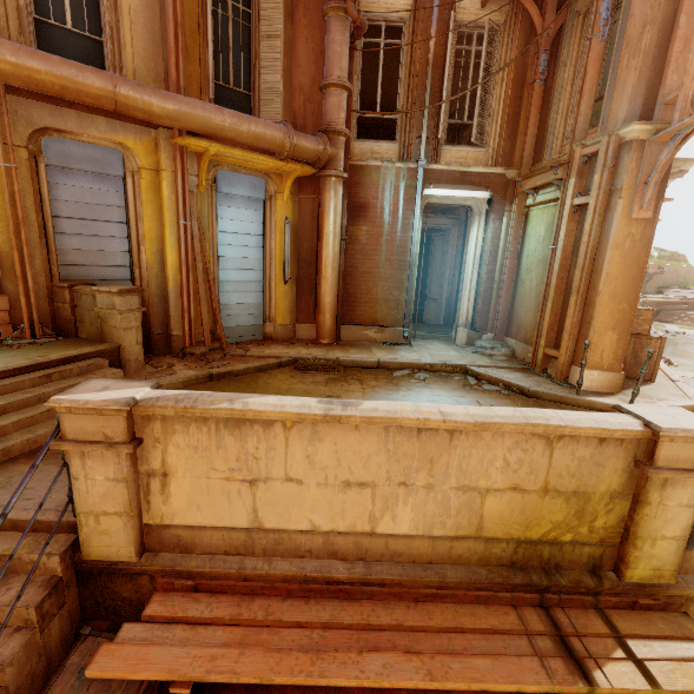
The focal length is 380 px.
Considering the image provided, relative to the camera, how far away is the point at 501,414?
312 centimetres

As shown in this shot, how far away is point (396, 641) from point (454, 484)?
128cm

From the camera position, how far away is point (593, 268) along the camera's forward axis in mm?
7050

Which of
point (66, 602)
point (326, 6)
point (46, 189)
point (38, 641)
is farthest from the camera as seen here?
point (326, 6)

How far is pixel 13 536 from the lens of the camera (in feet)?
10.5

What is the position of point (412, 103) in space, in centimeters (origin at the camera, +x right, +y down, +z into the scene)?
(158, -585, 920)

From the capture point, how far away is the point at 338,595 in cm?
328

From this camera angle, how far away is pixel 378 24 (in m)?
9.17

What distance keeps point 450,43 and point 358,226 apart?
14.6 ft

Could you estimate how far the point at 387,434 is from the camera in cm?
309

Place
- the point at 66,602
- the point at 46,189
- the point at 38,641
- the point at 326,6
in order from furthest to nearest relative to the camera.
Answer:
1. the point at 326,6
2. the point at 46,189
3. the point at 66,602
4. the point at 38,641

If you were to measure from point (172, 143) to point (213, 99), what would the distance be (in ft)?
4.62

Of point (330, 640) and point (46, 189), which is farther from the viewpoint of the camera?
point (46, 189)

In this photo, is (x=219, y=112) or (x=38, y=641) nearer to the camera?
(x=38, y=641)

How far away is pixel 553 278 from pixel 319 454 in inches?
266

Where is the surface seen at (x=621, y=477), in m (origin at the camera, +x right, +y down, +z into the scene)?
(2.33, 1.12, 3.20)

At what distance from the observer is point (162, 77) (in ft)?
23.5

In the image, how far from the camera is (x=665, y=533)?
10.5 ft

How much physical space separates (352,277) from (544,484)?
7.58 meters

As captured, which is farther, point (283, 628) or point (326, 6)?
point (326, 6)

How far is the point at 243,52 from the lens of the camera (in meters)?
8.57

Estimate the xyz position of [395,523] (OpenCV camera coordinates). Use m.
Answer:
(0.42, 1.56, 3.28)

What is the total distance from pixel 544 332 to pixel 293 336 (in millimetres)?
6028
